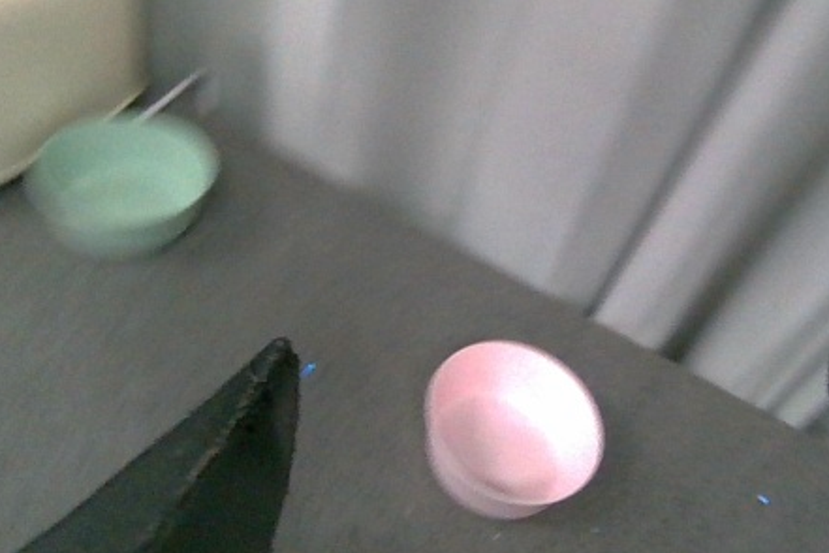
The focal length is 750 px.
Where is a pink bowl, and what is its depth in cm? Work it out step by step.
Pixel: (514, 427)
Opposite edges: (468, 346), (547, 504)
Span in pixels = √((547 - 468)² + (504 - 346)²) = 177 px
Real span ≈ 11.5 cm
Depth = focal length · real span / span in pixels = 750 · 11.5 / 177 = 48.7 cm
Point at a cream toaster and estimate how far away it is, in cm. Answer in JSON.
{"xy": [21, 38], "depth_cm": 50.1}
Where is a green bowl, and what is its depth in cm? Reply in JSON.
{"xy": [117, 183], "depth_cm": 56.6}
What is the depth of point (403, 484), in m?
0.470
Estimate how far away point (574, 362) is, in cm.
58.8
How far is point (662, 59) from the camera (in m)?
0.507
